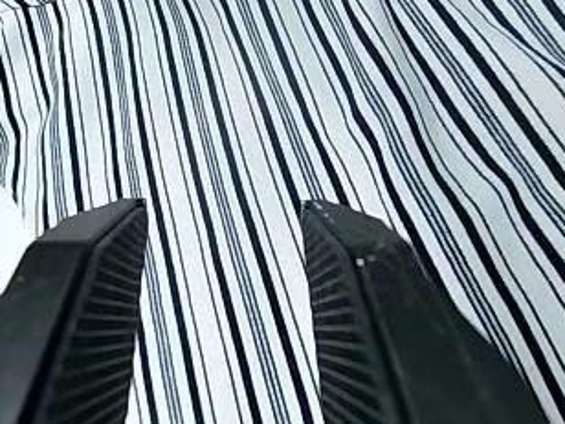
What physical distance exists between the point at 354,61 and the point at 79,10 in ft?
0.51

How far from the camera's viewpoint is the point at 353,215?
86 mm

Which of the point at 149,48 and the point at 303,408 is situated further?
the point at 149,48

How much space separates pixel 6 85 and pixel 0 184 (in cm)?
5.9

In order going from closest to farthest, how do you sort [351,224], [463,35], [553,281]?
[351,224]
[553,281]
[463,35]

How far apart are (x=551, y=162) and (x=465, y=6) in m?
0.07

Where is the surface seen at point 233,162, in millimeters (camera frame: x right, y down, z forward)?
(-19, -20, 218)

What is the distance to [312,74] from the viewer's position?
0.736ft

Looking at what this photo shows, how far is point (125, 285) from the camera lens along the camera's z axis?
83 mm

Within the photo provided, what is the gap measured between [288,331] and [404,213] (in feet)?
0.18

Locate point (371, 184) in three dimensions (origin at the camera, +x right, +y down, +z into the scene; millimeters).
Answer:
(31, -10, 200)

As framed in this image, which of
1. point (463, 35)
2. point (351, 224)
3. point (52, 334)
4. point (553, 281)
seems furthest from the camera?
point (463, 35)

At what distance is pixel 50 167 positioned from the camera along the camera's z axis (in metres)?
0.24

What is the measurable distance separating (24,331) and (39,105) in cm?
22.9

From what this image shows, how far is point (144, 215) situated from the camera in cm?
9.3

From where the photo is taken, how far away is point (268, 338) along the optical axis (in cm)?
18.9

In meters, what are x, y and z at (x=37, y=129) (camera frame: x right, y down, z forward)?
(-0.117, -0.039, 0.255)

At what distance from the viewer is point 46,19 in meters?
0.28

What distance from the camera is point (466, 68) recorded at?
0.21 metres

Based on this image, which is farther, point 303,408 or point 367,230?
point 303,408

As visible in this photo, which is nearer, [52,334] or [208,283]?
[52,334]

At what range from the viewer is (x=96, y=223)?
0.08m

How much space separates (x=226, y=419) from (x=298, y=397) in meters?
0.03
